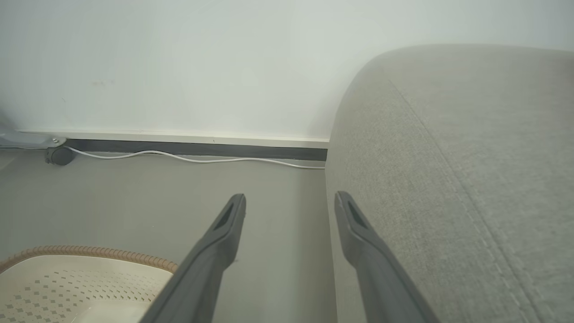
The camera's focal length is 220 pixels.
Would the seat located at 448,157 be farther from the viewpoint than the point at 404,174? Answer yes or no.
No.
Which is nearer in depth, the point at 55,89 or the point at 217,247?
The point at 217,247.
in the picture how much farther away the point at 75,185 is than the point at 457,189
46.1 cm.
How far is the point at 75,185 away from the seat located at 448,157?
81.0 cm.
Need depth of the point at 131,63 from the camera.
50.0 cm.
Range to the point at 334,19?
41.5 cm.
